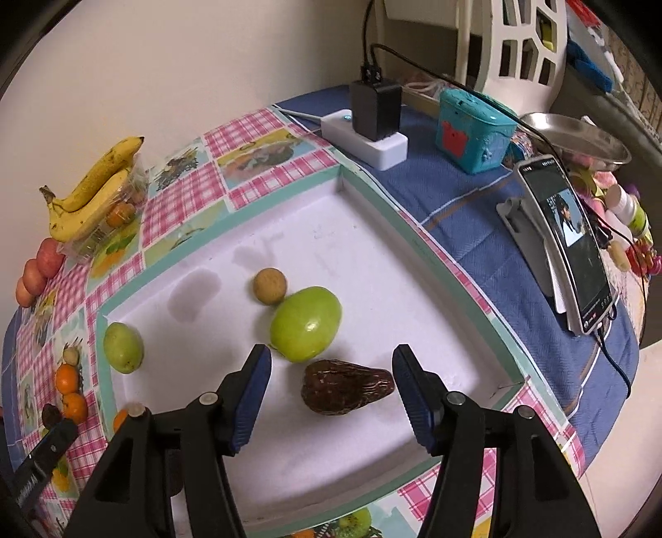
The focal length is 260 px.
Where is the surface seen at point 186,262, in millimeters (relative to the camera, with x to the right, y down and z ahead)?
(-134, -21, 211)

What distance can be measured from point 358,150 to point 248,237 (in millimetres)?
160

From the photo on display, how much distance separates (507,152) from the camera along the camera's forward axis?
9.68 inches

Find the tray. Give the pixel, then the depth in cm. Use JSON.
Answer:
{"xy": [413, 276], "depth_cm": 18.8}

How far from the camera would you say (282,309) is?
152 mm

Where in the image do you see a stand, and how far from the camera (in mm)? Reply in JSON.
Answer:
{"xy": [532, 250], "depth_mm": 182}

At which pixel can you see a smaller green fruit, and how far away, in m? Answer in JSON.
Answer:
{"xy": [123, 348], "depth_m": 0.155}

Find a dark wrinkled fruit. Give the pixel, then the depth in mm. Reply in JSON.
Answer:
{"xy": [346, 387], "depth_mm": 133}

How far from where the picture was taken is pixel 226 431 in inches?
2.43

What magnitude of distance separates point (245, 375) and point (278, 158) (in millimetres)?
266

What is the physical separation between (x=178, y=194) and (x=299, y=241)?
20.8 cm

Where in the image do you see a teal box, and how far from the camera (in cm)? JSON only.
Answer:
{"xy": [476, 128], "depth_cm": 19.6}

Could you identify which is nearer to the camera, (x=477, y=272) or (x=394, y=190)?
(x=477, y=272)

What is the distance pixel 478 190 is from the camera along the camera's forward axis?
22.8cm

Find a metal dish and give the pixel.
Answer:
[579, 137]

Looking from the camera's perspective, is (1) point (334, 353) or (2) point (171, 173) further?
(2) point (171, 173)

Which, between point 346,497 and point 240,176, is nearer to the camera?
point 346,497

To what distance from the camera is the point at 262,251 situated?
0.22 metres

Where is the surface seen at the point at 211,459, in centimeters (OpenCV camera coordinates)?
(-3.0, 4.4, 4.7)

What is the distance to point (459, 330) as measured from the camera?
0.16 meters

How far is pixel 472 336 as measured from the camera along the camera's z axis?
156mm

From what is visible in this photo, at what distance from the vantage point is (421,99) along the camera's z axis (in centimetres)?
35.5

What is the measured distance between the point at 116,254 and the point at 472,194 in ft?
1.44
